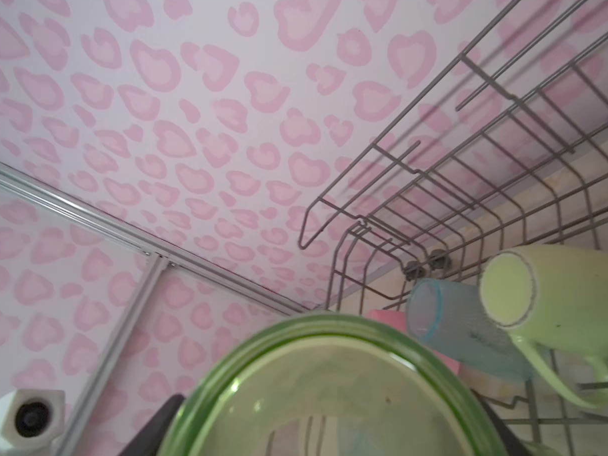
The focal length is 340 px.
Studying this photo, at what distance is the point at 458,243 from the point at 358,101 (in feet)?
0.838

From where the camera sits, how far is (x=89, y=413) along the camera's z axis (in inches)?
23.65

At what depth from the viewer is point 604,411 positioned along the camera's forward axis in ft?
0.912

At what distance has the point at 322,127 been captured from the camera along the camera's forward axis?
50.3 centimetres

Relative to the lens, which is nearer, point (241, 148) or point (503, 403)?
point (503, 403)

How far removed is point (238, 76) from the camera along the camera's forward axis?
1.557ft

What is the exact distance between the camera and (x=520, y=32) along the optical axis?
360 mm

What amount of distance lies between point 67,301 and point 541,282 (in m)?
0.780

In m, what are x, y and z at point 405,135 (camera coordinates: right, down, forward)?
(0.149, -0.126, 0.483)

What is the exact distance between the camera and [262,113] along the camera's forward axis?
50.8 cm

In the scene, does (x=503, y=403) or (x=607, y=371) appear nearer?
(x=607, y=371)

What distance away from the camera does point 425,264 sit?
551mm

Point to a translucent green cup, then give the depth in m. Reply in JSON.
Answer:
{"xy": [329, 420], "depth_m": 0.085}

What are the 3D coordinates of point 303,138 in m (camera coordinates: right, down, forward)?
(0.001, -0.131, 0.525)

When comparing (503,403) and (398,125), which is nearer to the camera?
(503,403)

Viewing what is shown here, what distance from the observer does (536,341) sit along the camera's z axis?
24.7cm

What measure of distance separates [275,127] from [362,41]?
176 mm

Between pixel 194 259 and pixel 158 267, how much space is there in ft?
0.266
